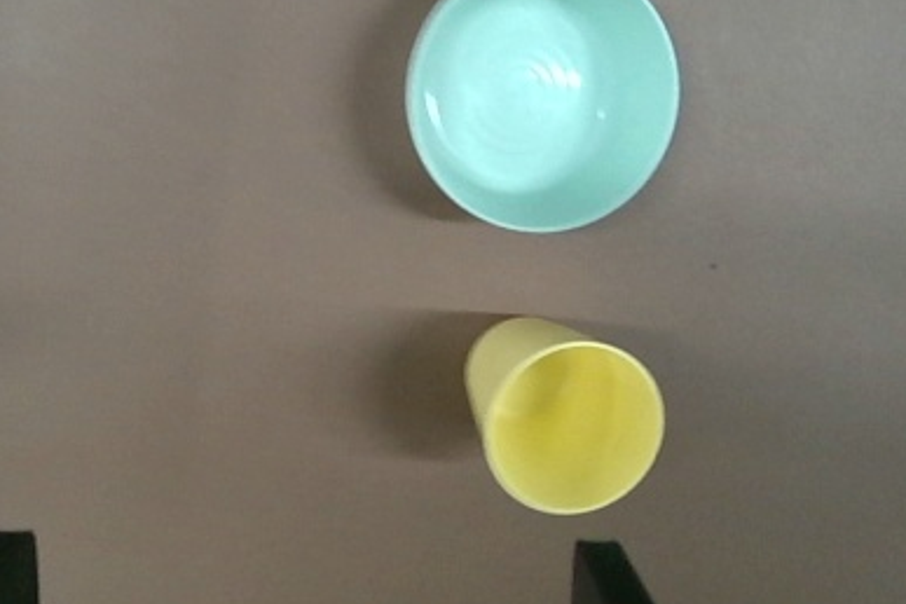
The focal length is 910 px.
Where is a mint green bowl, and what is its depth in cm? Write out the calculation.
Location: (539, 71)
Edge pixels: (408, 91), (677, 91)
Size in the image = 677 − 408 = 269 px
Real size ≈ 12.0 cm
Distance from the camera = focal length × real size / size in the image = 910 × 12.0 / 269 = 40.6 cm
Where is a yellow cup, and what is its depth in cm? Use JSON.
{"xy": [567, 406], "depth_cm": 44.8}
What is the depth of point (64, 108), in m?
0.418
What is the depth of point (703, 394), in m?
0.479
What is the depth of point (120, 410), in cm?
44.5
